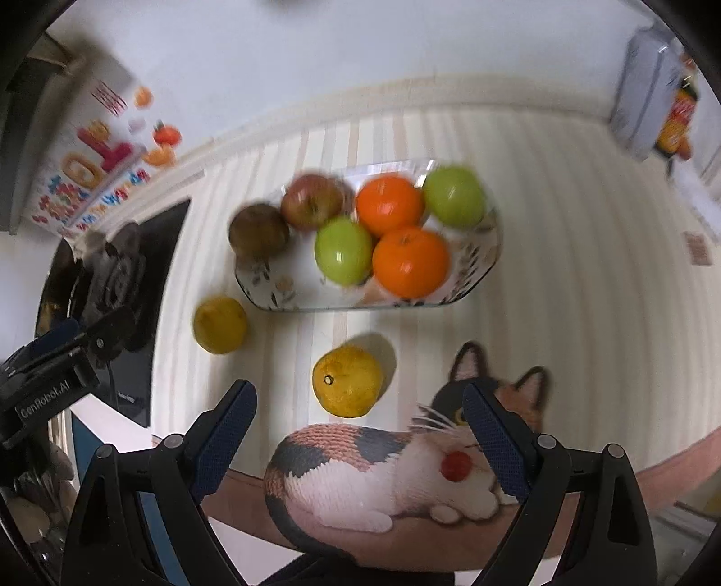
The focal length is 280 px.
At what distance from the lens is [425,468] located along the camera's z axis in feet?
0.686

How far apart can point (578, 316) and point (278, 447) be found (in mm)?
323

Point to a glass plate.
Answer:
(288, 297)

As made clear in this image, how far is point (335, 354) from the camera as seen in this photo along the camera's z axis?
213 mm

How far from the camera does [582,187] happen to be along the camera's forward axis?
0.747ft

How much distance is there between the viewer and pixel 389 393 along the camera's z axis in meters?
0.238

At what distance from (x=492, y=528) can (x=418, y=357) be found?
0.186 metres

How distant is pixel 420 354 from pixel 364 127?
317mm

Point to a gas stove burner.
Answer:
[117,270]

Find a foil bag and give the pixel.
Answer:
(649, 90)

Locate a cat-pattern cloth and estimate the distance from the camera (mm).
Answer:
(383,473), 218 mm

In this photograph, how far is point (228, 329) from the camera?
0.839ft

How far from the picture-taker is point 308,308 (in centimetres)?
25.4

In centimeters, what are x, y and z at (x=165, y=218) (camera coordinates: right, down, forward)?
(-37.6, -17.1, 42.9)

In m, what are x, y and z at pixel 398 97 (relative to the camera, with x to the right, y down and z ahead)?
(0.056, -0.293, 0.306)

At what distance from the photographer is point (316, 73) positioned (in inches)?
10.91

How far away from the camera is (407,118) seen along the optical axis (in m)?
0.324

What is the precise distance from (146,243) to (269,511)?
1.702ft

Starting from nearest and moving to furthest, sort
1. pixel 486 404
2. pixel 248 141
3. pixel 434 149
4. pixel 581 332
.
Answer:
pixel 486 404 < pixel 581 332 < pixel 434 149 < pixel 248 141

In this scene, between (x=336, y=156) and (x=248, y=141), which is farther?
(x=248, y=141)

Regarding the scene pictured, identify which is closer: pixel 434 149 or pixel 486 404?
pixel 486 404
